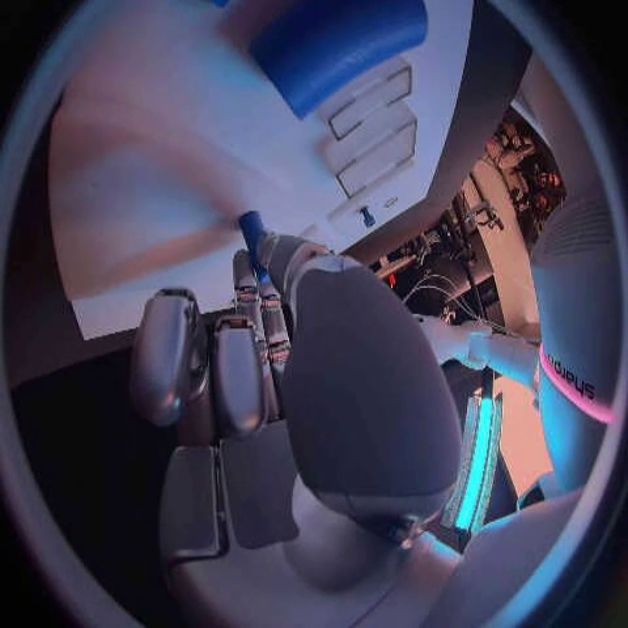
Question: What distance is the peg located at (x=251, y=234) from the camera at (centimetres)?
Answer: 12

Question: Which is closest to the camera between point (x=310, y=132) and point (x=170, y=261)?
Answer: point (x=310, y=132)

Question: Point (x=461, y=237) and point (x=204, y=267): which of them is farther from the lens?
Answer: point (x=461, y=237)

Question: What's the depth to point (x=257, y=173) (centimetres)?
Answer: 10

